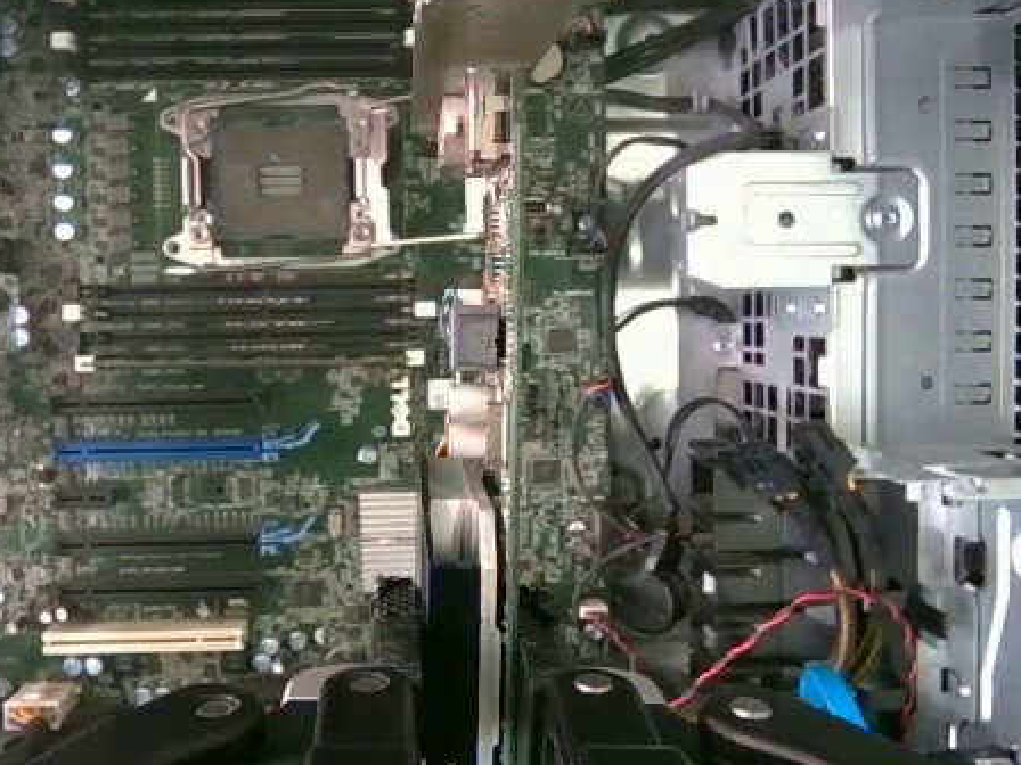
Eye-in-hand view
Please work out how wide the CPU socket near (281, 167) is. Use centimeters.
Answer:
8.6
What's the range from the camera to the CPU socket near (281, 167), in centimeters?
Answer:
38.9
